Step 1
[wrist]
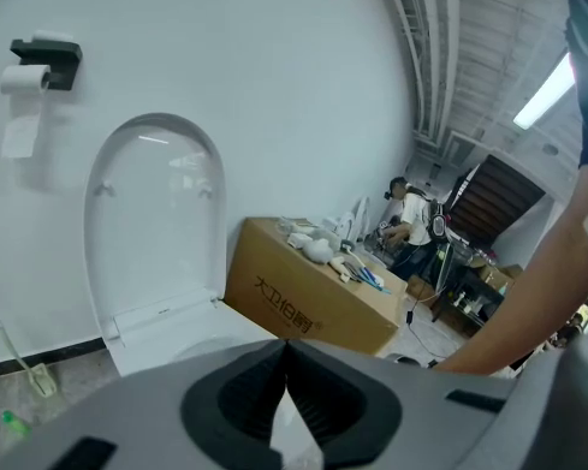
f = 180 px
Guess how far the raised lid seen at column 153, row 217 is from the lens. It's roughly 36.0 centimeters from the lens.
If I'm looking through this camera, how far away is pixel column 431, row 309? Depth: 233.8 centimeters.
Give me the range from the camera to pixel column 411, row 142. Its depth is about 295.8 centimeters.
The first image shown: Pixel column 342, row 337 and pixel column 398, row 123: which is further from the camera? Pixel column 398, row 123 is further.
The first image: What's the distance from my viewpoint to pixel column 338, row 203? 166.8 centimeters or so.
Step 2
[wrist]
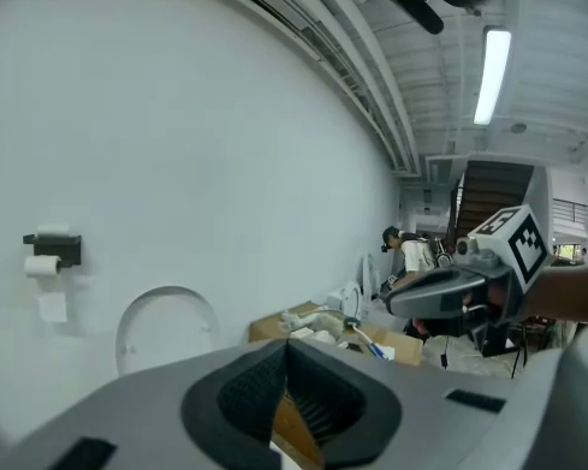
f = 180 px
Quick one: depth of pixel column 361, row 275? Approximately 217.0 centimeters.
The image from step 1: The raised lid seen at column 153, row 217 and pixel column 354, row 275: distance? It comes to 71.7 centimeters.
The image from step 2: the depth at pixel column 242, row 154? 79.7 centimeters or so.
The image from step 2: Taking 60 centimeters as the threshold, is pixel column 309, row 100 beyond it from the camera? yes
